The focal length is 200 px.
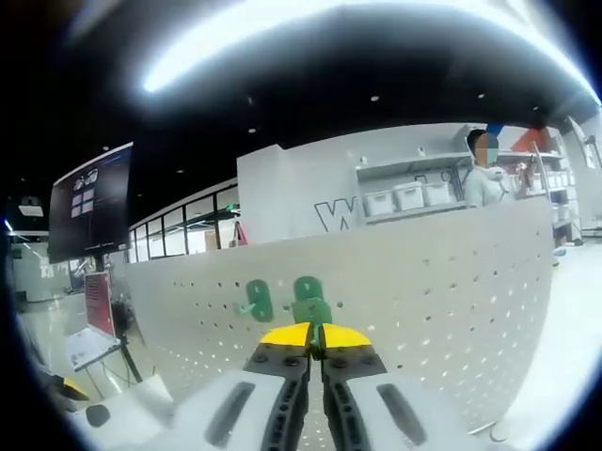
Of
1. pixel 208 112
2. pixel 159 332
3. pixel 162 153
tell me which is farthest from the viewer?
pixel 162 153

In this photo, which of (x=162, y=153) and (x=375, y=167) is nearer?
(x=375, y=167)

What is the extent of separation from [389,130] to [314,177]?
1.329 metres

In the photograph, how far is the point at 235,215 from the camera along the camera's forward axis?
372.3cm

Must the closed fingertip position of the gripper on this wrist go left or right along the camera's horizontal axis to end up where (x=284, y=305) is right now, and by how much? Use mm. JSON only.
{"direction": "left", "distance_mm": 38}

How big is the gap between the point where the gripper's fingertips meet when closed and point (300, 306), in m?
0.020

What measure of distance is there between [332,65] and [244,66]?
838mm

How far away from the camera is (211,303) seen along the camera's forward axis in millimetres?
201

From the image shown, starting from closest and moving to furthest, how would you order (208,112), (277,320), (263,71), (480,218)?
1. (480,218)
2. (277,320)
3. (263,71)
4. (208,112)

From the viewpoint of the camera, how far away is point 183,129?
6.240 feet

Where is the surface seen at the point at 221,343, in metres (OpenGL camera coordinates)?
(-0.114, -0.140, -0.201)

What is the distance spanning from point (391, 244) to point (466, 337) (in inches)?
5.12

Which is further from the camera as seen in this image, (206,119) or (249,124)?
(249,124)

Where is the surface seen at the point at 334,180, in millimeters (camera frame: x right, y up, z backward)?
(295, 692, -2678)

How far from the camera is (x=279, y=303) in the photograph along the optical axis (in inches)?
7.02

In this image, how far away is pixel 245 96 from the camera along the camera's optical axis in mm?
1690

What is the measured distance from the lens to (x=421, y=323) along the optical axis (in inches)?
5.71

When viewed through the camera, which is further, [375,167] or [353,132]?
[353,132]

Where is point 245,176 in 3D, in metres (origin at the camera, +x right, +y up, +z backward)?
(-1.022, 0.840, -2.848)

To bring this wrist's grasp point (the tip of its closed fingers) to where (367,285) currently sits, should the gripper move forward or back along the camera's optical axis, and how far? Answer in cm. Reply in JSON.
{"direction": "forward", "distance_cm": 3.1}

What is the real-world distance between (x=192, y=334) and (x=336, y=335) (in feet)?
0.763

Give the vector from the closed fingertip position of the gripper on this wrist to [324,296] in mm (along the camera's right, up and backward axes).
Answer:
(-1, -2, -40)

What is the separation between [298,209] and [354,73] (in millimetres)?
1903

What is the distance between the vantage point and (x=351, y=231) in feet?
0.536

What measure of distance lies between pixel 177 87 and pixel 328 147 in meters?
2.168

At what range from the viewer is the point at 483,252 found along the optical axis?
5.16 inches

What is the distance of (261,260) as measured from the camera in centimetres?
18.3
